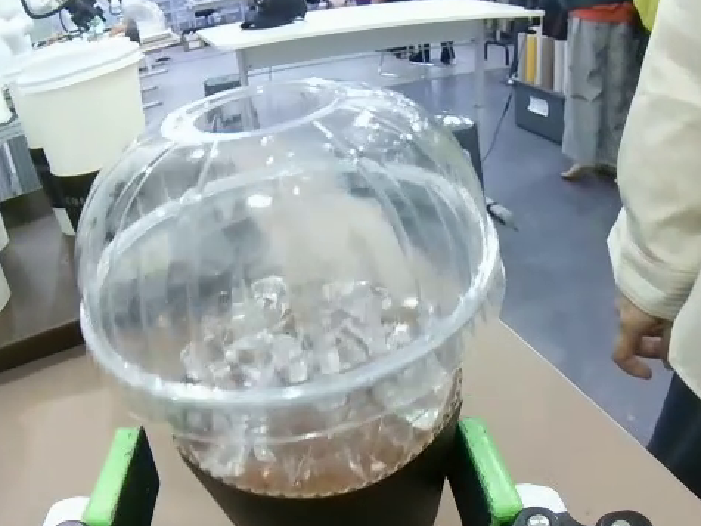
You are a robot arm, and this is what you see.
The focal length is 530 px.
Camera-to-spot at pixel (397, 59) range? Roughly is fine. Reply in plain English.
From where the picture was taken, the spot at pixel (397, 59) is about 483 centimeters away.

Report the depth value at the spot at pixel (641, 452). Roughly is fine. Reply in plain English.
The z-distance from the camera to the spot at pixel (641, 452) is 22 centimeters.

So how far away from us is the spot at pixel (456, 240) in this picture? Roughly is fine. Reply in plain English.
The spot at pixel (456, 240) sits 9 centimeters from the camera.

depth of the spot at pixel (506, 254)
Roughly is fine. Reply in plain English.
In camera coordinates, the spot at pixel (506, 254) has a depth of 195 centimeters.

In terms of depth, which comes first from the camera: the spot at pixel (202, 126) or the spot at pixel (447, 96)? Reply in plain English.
Measured from the camera, the closer of the spot at pixel (202, 126) and the spot at pixel (447, 96) is the spot at pixel (202, 126).

